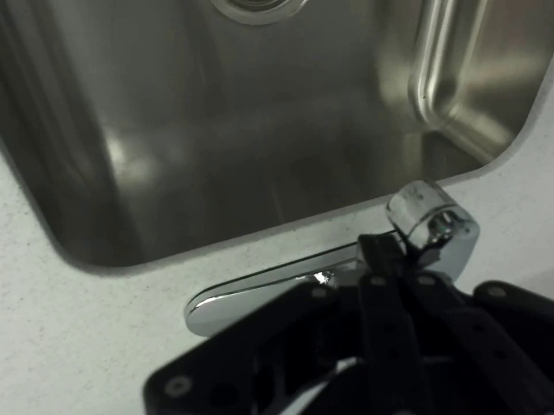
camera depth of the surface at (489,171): 14.5 inches
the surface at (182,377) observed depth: 3.5 inches
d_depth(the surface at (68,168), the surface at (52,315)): 2.5 inches
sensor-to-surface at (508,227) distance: 17.1 inches
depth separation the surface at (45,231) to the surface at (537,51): 2.7 inches
